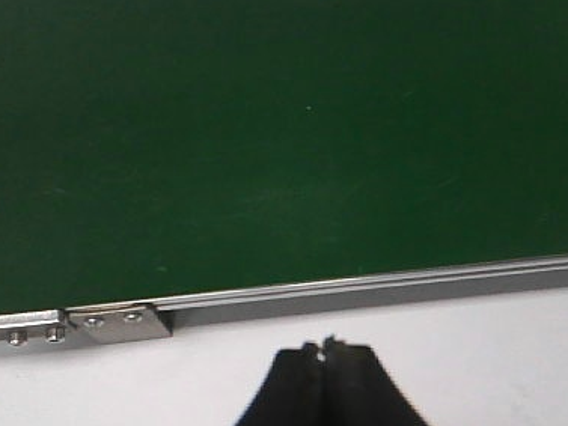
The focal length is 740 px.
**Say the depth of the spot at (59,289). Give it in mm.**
303

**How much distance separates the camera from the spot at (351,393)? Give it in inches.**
3.9

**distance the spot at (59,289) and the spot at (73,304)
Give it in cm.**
0.9

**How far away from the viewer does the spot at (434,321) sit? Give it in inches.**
14.6

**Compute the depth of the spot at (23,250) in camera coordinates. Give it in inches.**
12.2

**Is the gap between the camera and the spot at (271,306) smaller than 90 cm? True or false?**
True

